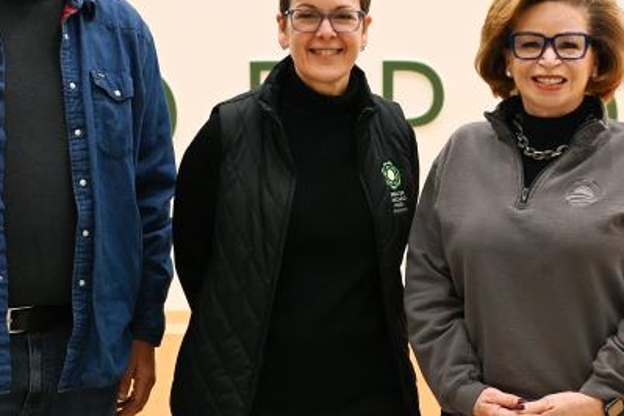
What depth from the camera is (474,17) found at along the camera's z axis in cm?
412

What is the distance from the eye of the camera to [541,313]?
2131 millimetres

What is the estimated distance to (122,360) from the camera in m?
2.32

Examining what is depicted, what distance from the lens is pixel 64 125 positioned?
7.39 ft

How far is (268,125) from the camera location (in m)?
2.33

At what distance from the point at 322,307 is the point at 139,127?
455 mm

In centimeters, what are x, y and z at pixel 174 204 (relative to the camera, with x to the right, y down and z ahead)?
(-24, -1, 243)

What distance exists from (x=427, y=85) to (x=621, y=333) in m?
2.12

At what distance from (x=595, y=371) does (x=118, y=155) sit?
84 cm

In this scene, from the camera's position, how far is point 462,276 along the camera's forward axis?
2.21 meters

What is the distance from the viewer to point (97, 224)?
2241 millimetres

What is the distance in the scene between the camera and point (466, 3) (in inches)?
162

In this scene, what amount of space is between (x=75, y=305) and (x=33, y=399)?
0.17 m

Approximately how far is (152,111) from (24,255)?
38 cm

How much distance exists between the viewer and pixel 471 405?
2143 millimetres

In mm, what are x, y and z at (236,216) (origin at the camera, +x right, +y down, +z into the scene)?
(-123, 14, 2297)

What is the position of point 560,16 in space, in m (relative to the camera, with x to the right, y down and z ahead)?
(0.39, -0.30, 2.21)

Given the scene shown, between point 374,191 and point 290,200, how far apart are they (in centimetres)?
15
